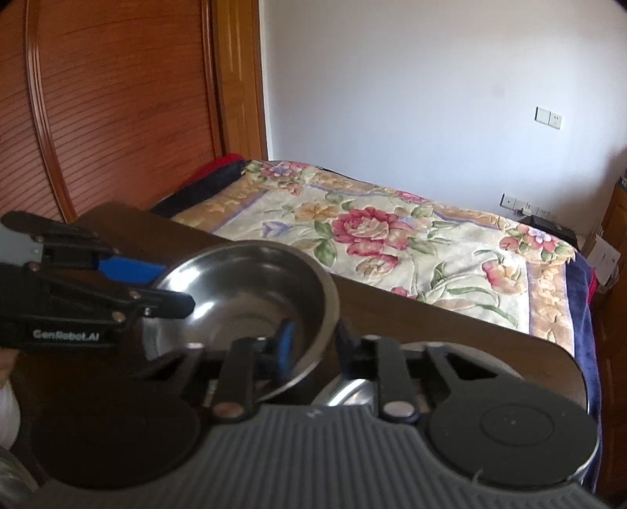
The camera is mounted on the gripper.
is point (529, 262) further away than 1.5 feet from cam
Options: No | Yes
Yes

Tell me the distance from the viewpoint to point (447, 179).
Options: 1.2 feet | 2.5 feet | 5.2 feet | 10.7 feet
5.2 feet

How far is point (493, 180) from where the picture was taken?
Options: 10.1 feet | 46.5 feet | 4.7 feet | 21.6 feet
4.7 feet

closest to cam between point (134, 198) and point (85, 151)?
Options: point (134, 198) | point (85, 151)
point (85, 151)

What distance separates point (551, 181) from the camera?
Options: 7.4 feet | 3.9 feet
3.9 feet

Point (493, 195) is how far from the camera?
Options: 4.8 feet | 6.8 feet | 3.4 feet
4.8 feet

